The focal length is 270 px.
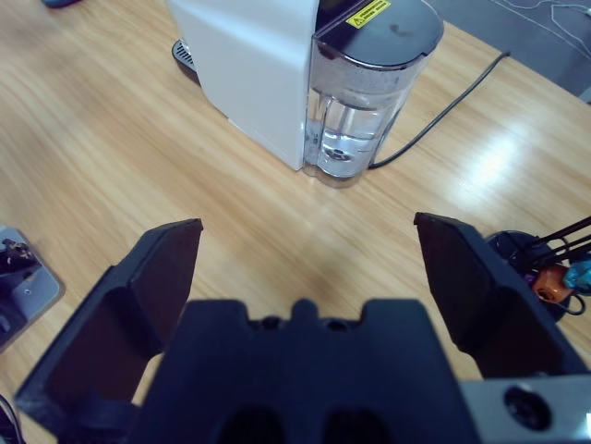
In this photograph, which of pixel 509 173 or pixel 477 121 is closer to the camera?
pixel 509 173

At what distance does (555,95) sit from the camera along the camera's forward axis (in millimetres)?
427

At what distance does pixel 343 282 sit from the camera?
0.982 feet

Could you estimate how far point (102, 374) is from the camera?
2.57 inches

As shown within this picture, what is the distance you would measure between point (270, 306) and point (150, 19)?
1.667 feet

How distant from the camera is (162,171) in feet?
1.11

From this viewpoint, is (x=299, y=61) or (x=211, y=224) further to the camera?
(x=211, y=224)

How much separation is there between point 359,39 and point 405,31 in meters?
0.04

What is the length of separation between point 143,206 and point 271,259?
0.538 feet

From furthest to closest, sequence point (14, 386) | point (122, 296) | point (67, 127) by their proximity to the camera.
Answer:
1. point (67, 127)
2. point (14, 386)
3. point (122, 296)

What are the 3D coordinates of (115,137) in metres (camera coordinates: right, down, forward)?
(-0.243, -0.127, 0.354)

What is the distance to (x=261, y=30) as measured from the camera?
219mm

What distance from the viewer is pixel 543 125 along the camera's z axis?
402 mm

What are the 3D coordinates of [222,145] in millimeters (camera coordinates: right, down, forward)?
(-106, -117, 358)

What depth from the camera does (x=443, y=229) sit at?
0.10 meters

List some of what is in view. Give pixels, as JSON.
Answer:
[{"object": "black cable", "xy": [444, 112]}]

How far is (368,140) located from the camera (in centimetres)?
27.3

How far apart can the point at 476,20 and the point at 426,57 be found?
2188 mm
